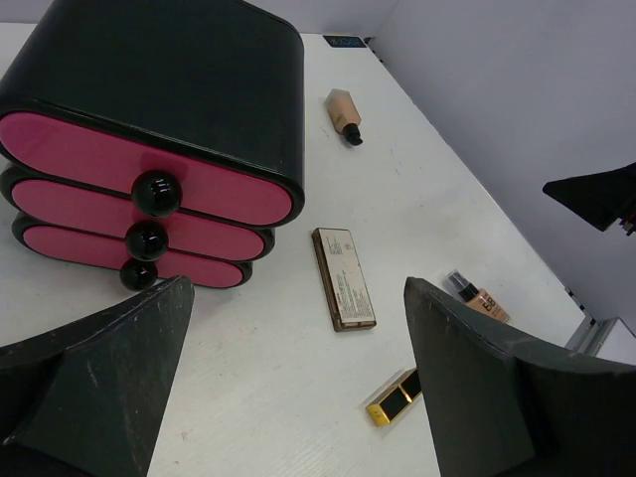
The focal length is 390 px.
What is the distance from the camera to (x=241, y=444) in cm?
33.5

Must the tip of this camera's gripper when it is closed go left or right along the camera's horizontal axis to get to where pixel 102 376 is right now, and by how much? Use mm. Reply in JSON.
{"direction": "left", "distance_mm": 42}

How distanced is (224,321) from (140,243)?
0.132 meters

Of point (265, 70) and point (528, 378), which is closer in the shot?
point (528, 378)

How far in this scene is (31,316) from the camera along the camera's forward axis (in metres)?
0.313

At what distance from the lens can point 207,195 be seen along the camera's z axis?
10.48 inches

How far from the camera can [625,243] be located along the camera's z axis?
655 millimetres

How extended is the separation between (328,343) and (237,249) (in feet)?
0.530

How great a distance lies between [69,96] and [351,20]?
0.708m

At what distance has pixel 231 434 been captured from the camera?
0.335 metres

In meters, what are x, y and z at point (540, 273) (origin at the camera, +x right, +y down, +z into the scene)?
(0.398, 0.054, 0.670)

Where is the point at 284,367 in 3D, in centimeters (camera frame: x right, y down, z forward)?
(-2.6, 12.4, 38.6)

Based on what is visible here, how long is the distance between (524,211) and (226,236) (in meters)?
0.660

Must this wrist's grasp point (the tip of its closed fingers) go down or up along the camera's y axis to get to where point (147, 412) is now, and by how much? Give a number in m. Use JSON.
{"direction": "down", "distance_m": 0.033}

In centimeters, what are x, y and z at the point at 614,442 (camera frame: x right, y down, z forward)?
(4.0, 2.7, 5.1)

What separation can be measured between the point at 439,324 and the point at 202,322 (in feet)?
0.993

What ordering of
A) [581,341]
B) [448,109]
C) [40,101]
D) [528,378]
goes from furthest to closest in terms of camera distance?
[448,109]
[581,341]
[40,101]
[528,378]

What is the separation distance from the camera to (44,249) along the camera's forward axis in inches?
12.66

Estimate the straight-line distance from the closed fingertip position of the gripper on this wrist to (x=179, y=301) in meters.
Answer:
0.043

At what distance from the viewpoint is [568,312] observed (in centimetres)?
65.0

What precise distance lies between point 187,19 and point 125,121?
0.120 meters

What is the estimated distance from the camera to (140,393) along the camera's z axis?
0.353 feet

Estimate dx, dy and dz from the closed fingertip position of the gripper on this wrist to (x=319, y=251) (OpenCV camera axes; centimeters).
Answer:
(1.6, -0.5, 32.1)

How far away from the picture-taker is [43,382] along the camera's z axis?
0.226 ft

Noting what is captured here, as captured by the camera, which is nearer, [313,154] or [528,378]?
[528,378]

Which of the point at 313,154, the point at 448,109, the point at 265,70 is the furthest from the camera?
the point at 448,109
